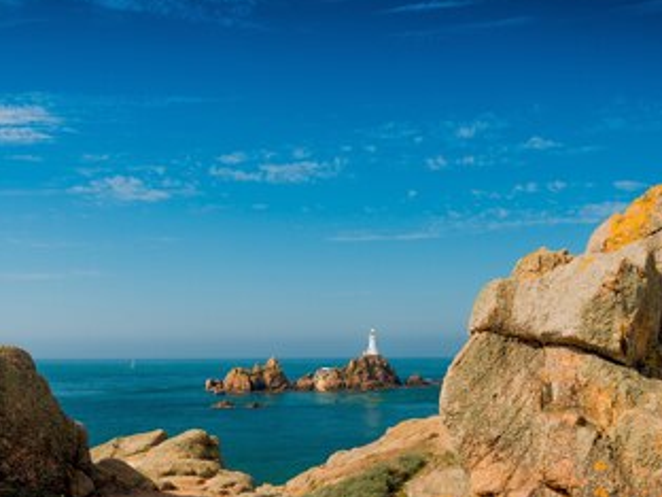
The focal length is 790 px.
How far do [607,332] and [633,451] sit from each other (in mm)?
3062

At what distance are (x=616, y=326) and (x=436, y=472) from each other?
13.7 m

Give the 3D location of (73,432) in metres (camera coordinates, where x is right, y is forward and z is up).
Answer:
(-10.00, 30.01, -7.13)

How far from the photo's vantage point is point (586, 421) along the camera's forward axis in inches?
771

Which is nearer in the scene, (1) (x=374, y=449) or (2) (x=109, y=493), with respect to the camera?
(2) (x=109, y=493)

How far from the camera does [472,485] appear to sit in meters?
20.6

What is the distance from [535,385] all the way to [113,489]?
17.6 m

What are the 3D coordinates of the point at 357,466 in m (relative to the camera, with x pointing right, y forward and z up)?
(1.11, 33.31, -9.22)

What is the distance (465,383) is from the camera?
21.6m

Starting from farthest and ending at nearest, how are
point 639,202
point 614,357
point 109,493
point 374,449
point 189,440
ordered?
point 189,440 > point 374,449 > point 109,493 > point 639,202 > point 614,357

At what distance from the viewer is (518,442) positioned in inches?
798

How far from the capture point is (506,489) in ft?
64.9

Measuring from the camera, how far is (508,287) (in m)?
22.5

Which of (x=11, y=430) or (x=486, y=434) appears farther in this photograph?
(x=11, y=430)

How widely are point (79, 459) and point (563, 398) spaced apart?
62.1 ft

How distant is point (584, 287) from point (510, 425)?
4.02m

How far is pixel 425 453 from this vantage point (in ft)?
109

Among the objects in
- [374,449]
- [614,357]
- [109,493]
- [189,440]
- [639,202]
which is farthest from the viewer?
[189,440]

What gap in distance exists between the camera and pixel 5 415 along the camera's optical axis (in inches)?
1093

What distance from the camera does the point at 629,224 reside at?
23.8m

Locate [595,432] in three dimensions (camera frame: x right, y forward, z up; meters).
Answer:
(6.29, 19.14, -4.40)

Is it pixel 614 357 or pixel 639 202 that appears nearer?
pixel 614 357

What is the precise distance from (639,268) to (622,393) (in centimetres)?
330
